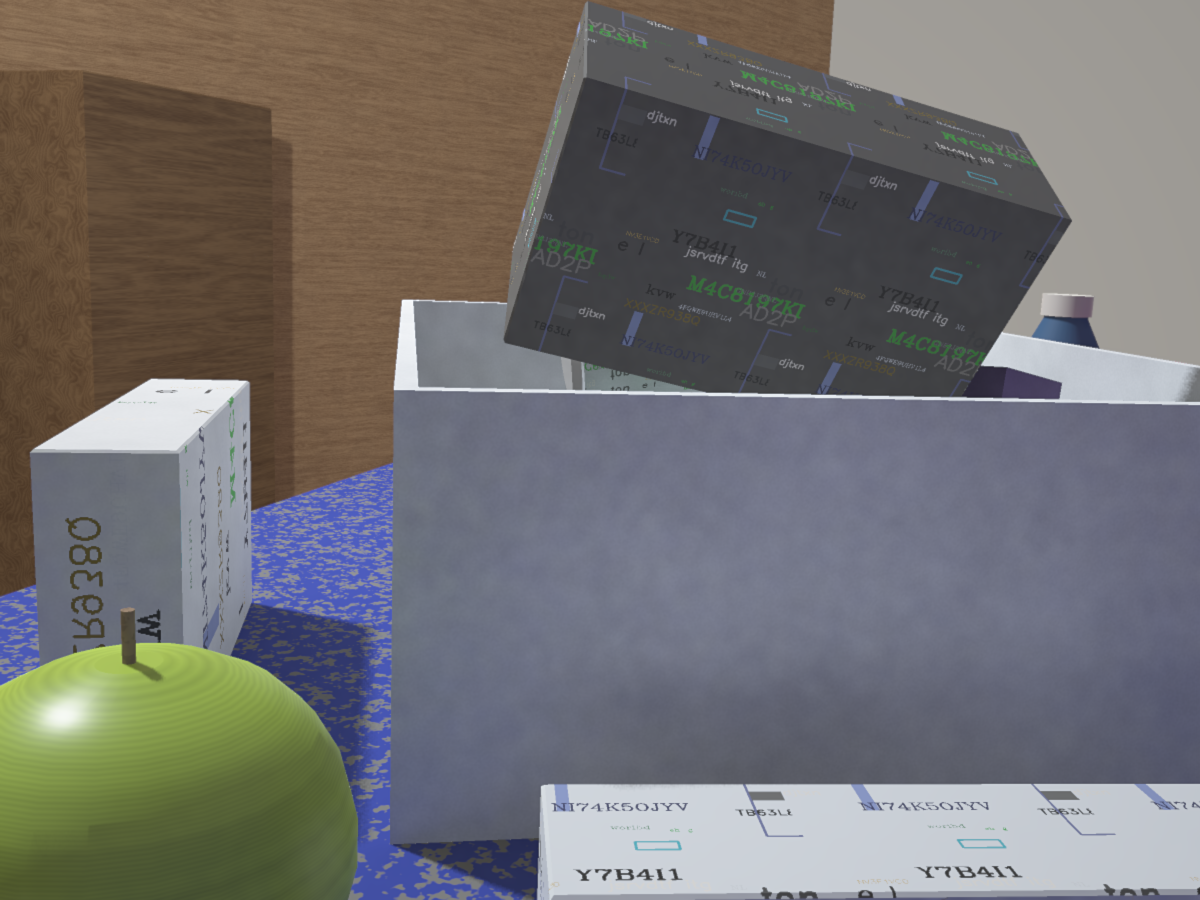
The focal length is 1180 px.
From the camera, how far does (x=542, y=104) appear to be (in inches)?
175.99

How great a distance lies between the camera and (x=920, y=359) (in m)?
0.433

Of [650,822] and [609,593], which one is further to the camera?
[609,593]

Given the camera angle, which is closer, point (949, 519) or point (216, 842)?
point (216, 842)

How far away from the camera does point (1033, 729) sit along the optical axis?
334 mm

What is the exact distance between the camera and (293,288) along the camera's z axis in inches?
151.85

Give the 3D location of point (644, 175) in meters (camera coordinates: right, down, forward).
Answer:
(0.014, -0.089, 0.385)

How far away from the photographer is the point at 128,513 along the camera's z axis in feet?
1.089

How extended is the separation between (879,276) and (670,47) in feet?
0.349

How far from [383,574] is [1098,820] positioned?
0.363 meters

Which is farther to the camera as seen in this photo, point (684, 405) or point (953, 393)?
point (953, 393)

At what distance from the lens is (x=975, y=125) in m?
0.438

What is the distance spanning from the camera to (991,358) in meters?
0.597

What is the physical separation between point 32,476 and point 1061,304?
600 millimetres

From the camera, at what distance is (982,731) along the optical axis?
13.06 inches

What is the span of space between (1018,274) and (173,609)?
0.296 metres

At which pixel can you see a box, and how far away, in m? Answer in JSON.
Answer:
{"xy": [768, 224], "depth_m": 0.397}

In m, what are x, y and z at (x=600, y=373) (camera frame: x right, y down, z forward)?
(0.000, -0.033, 0.517)
